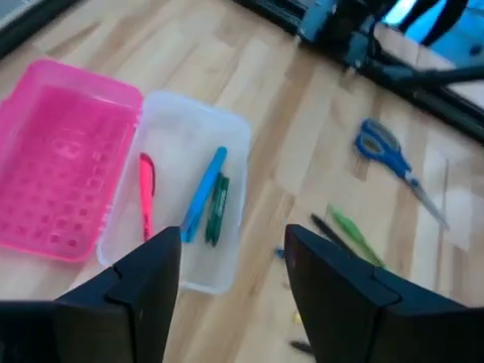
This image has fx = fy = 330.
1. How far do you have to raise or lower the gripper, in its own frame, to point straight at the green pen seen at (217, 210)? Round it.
down by 0.10 m
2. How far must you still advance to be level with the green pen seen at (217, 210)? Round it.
0.25 m
